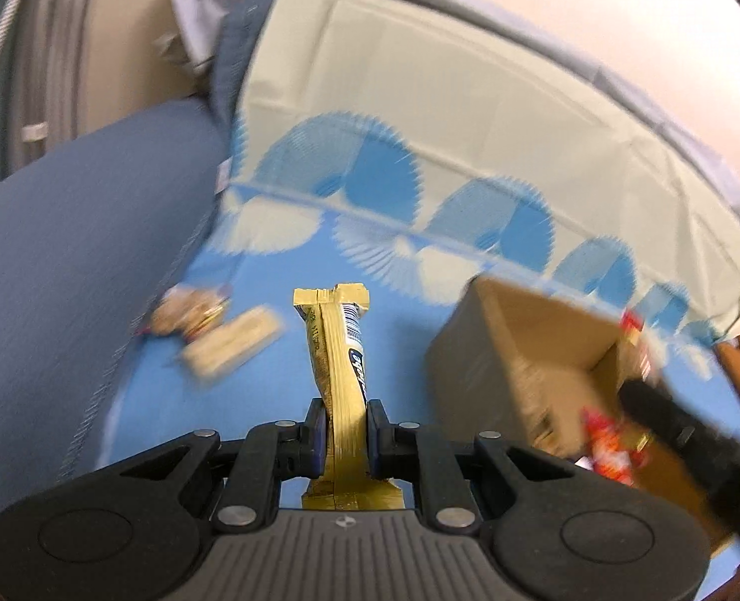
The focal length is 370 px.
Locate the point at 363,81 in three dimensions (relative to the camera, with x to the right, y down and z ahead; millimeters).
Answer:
(-6, -348, 517)

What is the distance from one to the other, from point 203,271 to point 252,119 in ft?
0.829

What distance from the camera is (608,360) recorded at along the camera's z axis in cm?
45.7

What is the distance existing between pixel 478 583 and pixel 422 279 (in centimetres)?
55.8

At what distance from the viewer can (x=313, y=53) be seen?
0.485 meters

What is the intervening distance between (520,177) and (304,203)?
0.388 meters

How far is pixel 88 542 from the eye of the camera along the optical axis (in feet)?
0.127

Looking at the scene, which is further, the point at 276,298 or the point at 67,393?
the point at 276,298

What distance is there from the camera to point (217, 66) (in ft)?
1.514

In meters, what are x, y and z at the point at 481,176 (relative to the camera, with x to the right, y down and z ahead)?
(0.196, -0.217, 0.606)

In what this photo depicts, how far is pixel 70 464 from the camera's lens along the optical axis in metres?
0.180

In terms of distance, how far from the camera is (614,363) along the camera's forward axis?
446 millimetres

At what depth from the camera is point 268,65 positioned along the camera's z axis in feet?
1.558

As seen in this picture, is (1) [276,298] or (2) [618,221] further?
(2) [618,221]

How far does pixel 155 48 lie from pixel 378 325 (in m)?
0.753

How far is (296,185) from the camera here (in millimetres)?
579

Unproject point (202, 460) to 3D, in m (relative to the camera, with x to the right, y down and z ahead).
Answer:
(-0.039, 0.037, 0.075)

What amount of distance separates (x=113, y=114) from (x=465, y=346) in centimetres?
89.3

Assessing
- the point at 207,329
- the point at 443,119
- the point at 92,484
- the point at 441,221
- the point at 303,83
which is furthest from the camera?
the point at 441,221

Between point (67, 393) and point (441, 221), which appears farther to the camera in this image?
point (441, 221)

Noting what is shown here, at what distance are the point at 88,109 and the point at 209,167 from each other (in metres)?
0.571

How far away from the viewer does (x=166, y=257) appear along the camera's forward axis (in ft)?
1.164

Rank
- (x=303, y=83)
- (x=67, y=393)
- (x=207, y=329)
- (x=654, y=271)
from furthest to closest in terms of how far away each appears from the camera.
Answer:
(x=654, y=271) → (x=303, y=83) → (x=207, y=329) → (x=67, y=393)
